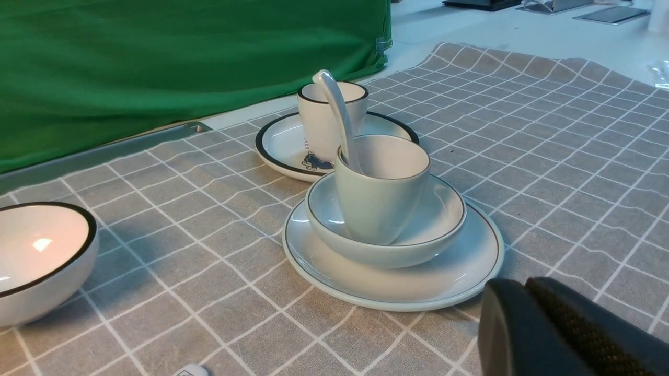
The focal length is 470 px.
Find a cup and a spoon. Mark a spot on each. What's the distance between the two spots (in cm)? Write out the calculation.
Cup: pixel (379, 194), depth ≈ 34.4 cm
Spoon: pixel (324, 80), depth ≈ 34.4 cm
Difference in the image plane ≈ 9.2 cm
Depth difference = 34.4 − 34.4 = 0.0 cm
Distance = √(difference in the image plane² + depth difference²) = √(9.2² + 0.0²) = 9.2 cm
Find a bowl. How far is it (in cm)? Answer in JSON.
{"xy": [49, 246], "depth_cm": 35.9}
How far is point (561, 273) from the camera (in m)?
0.383
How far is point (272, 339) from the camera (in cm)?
32.1
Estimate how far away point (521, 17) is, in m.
1.313
